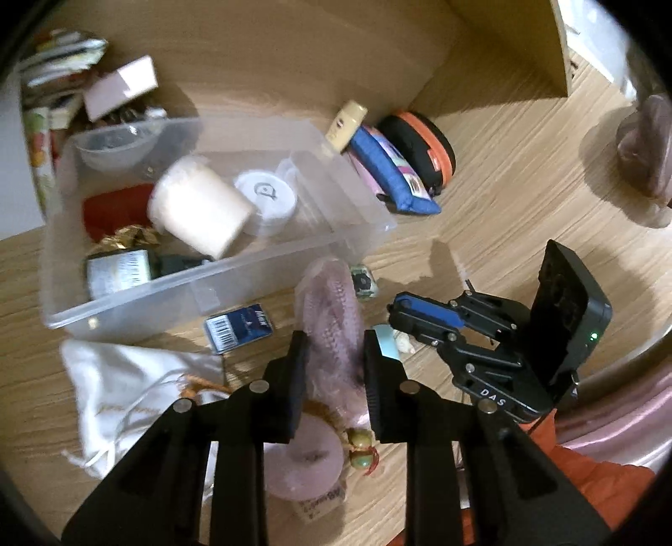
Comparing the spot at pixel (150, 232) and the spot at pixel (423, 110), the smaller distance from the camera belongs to the spot at pixel (150, 232).
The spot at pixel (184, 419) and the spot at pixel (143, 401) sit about 72mm from each other.
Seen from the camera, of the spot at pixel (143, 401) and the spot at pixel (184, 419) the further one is the spot at pixel (143, 401).
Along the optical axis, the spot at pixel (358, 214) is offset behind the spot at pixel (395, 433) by 175mm.
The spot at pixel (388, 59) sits 303mm from the camera.
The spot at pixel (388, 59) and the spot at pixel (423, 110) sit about 129mm from each other.
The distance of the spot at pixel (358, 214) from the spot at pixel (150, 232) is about 185mm.
